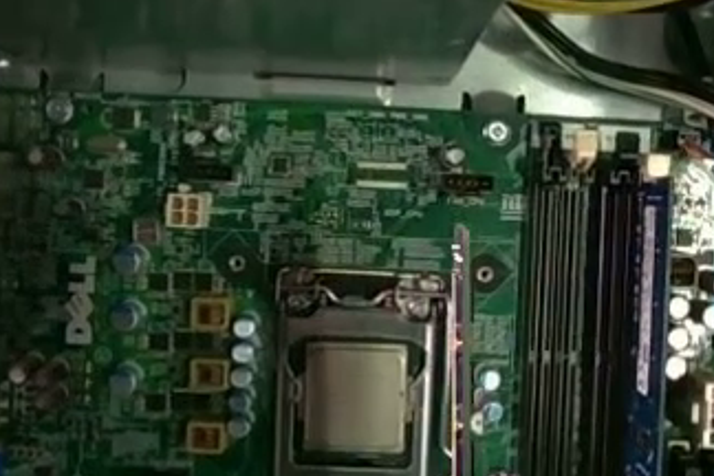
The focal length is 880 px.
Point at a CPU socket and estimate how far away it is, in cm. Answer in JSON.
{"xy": [360, 333], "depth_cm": 26.0}
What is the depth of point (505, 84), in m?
0.278
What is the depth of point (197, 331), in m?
0.263
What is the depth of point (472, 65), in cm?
27.9
